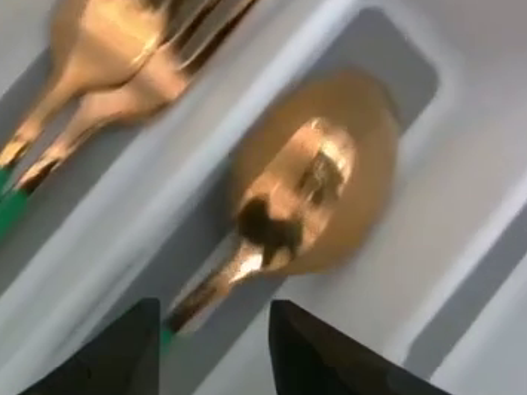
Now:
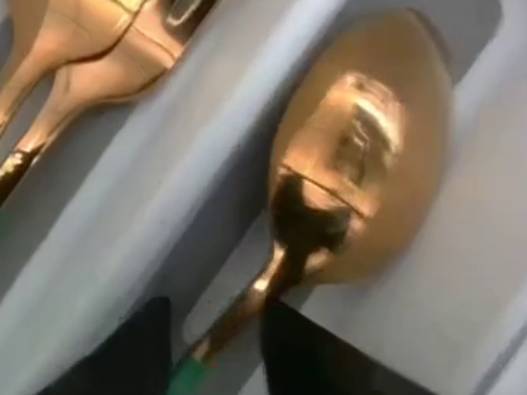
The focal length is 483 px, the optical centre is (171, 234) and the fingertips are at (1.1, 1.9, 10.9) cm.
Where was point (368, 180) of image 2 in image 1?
[325, 204]
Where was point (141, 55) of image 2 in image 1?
[150, 89]
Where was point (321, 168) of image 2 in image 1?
[285, 193]
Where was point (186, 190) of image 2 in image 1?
[177, 198]
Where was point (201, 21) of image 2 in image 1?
[200, 66]
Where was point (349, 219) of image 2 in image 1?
[304, 234]
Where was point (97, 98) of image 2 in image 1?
[111, 120]
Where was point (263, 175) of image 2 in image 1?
[235, 195]
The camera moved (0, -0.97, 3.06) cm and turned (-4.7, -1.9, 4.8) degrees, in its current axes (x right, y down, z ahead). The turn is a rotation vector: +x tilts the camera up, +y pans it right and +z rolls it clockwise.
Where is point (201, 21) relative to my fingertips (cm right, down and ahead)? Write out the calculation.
In image 1: (200, 66)
Lens distortion: small
With the camera's turn undone = (200, 66) rotated by (4.7, 1.9, -4.8) degrees = (201, 17)
Disparity in y = 17 - 21 = -4 px, too small to triangulate
Depth by eye: about 9.3 cm
Right of the camera = (x - centre x) * depth / focal length = (201 - 171) * 9.3 / 483 = 0.6 cm
Down from the camera = (y - centre y) * depth / focal length = (21 - 234) * 9.3 / 483 = -4.1 cm
Offset = (right, down, depth) - fingertips = (0.6, -4.1, 9.3) - (1.1, 1.9, 10.9) = (-0.5, -6.0, -1.6) cm
Between the fingers? no
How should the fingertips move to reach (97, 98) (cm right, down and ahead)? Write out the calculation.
In image 1: (111, 120)
Lens distortion: small
With the camera's turn undone = (111, 120) rotated by (4.7, 1.9, -4.8) degrees = (115, 83)
Disparity in x = 115 - 97 = 18 px
Pixels from centre = 115 - 171 = -56 px
Depth = (focal length * move right - pixels from centre * move ahead) / disparity = (483 * 0 - (-56) * 3.06) / 18 = (0 - (-171.36)) / 18 = 171.36 / 18 = 9.5 cm
Right of the camera = (x - centre x) * depth / focal length = (97 - 171) * 9.5 / 483 = -1.5 cm
Down from the camera = (y - centre y) * depth / focal length = (98 - 234) * 9.5 / 483 = -2.7 cm
Offset = (right, down, depth) - fingertips = (-1.5, -2.7, 9.5) - (1.1, 1.9, 10.9) = (-2.6, -4.6, -1.4) cm
Between the fingers? no
